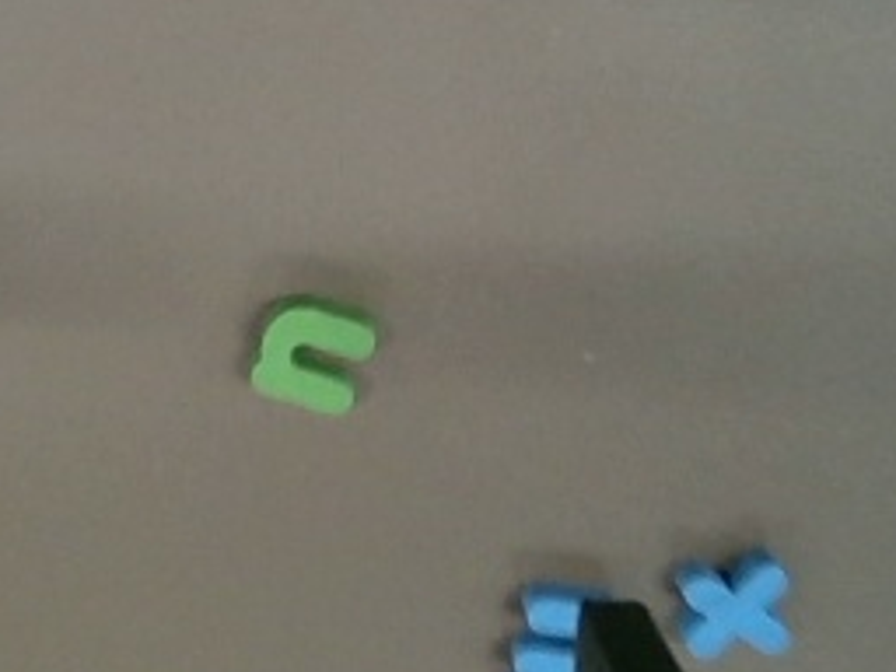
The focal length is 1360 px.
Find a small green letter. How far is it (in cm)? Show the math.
Position in the image: (313, 355)
Edges: (295, 403), (330, 297)
Size in pixels = sqrt((330 - 295)^2 + (403 - 297)^2) = 112 px
Physical size ≈ 2.6 cm
Distance = focal length * physical size / size in pixels = 1360 * 2.6 / 112 = 31.6 cm
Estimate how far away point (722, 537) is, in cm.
32.4
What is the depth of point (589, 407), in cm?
31.5
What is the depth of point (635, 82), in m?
0.294
